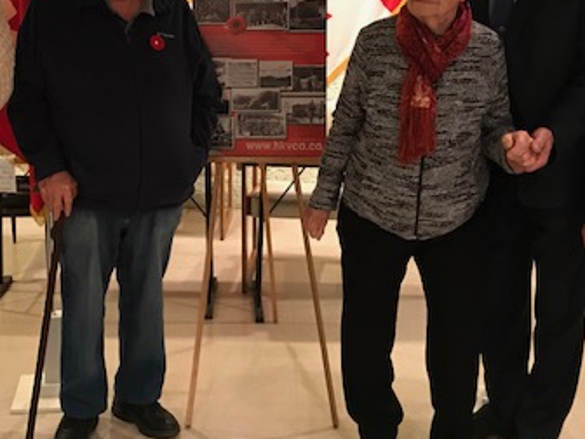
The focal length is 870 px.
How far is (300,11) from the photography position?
2.73m

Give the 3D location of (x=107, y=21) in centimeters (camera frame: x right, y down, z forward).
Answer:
(-52, -55, 236)

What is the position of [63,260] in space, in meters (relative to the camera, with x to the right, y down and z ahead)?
(-0.68, 0.12, 2.57)

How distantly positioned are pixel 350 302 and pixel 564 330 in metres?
0.63

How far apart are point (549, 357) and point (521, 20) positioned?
963mm

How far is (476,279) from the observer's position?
235cm

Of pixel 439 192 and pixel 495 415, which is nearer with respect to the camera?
pixel 439 192

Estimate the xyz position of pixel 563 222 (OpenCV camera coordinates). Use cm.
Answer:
(74, 0, 242)

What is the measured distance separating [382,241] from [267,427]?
36.2 inches

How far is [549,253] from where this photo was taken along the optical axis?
2.47 metres

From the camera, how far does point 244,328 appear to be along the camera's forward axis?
12.2 ft

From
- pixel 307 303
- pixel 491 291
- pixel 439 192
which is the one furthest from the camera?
pixel 307 303

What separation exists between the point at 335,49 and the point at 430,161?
2.95 metres

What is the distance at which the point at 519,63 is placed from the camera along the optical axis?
2328 mm

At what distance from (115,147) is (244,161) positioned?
57cm

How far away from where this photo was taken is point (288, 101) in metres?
2.81

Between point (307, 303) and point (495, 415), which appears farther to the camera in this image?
point (307, 303)

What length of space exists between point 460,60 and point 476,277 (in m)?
0.59

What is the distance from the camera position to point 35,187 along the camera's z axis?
2608 millimetres

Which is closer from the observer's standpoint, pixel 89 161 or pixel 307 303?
pixel 89 161

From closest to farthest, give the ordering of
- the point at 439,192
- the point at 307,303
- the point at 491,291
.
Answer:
the point at 439,192
the point at 491,291
the point at 307,303

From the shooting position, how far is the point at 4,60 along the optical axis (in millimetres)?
2347

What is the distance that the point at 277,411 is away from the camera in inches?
118
